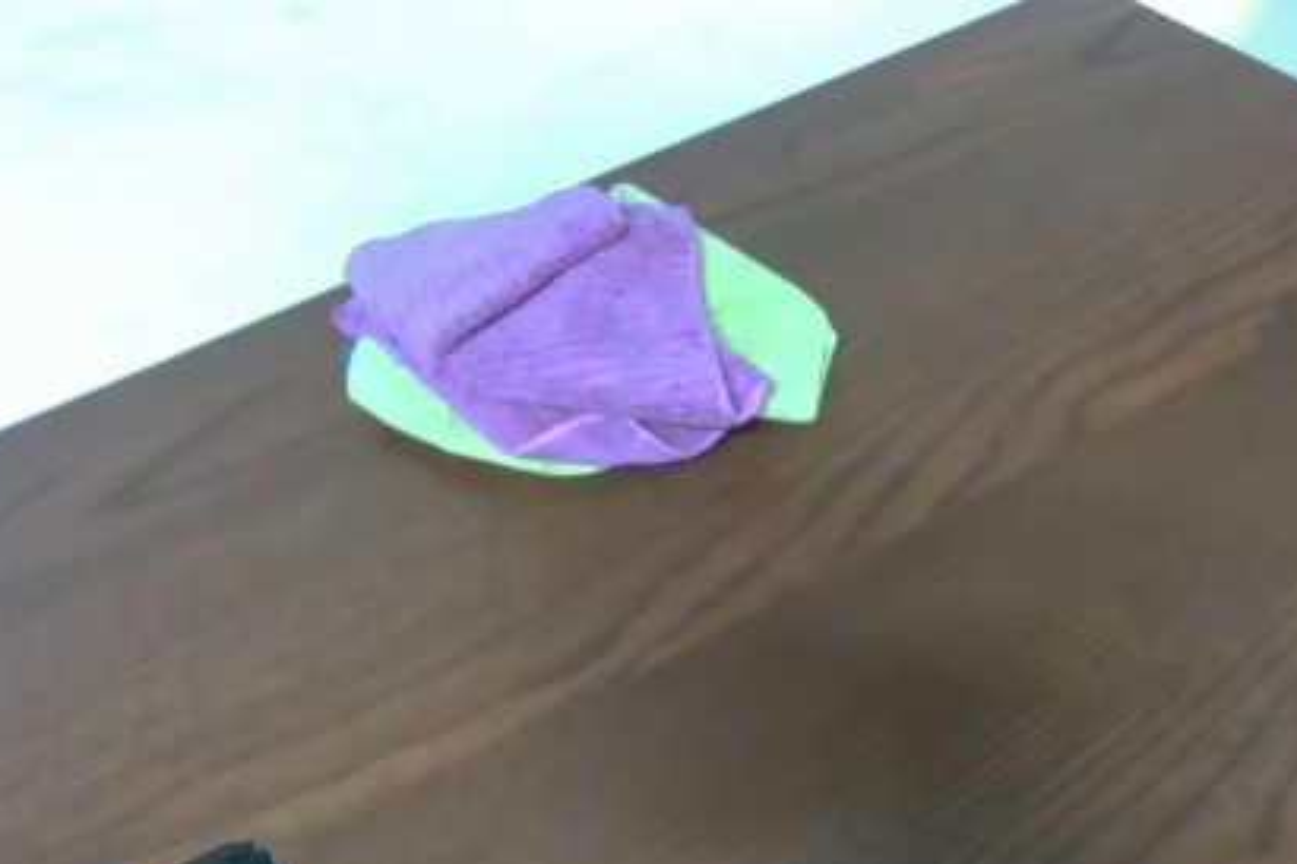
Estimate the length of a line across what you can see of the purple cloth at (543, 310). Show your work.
Physical size ≈ 12.3 cm
Endpoints: (519, 212), (580, 461)
Size in pixels = √((580 - 519)² + (461 - 212)²) = 256 px
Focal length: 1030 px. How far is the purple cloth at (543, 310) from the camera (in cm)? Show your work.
Depth = focal length · physical size / size in pixels = 1030 · 12.3 / 256 = 49.5 cm
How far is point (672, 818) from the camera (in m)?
0.370
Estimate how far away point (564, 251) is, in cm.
45.1
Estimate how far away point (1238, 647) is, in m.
0.379
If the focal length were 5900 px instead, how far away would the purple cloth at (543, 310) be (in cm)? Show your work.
Depth = focal length · physical size / size in pixels = 5900 · 12.3 / 256 = 283.5 cm
